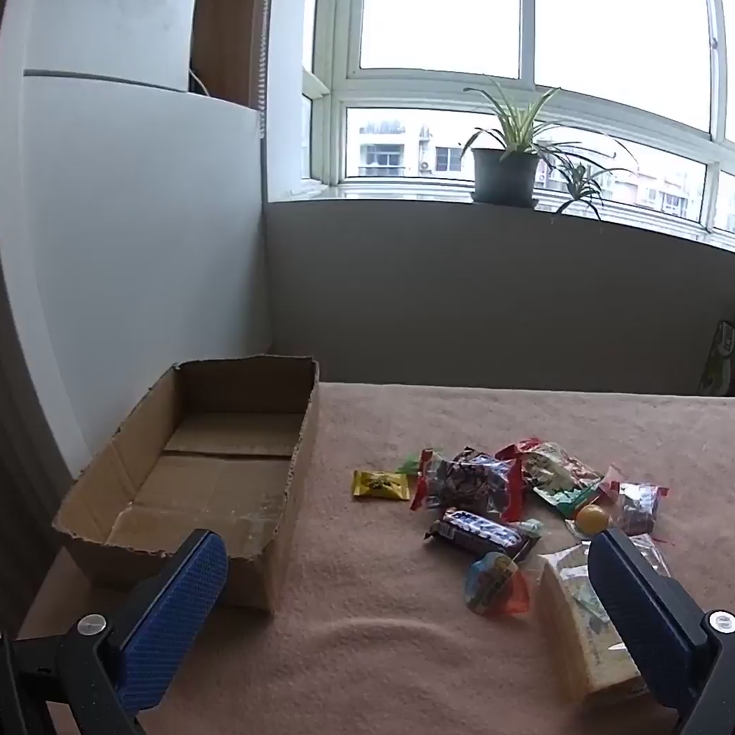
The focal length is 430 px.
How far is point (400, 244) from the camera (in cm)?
82.1
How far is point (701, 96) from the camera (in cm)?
112.8
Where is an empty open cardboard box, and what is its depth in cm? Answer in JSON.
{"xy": [207, 481], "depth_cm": 34.6}
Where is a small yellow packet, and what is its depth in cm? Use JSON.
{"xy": [380, 484], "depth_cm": 35.2}
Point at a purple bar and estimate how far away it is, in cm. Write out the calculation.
Position in the image: (476, 529)
Endpoints: (434, 522), (529, 553)
Span in pixels = √((529 - 434)² + (553 - 522)²) = 100 px
Physical span ≈ 7.2 cm
Depth = focal length × physical span / span in pixels = 430 × 7.2 / 100 = 31.0 cm
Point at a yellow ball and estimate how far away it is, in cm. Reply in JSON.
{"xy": [593, 518], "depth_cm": 31.3}
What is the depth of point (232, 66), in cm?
59.3
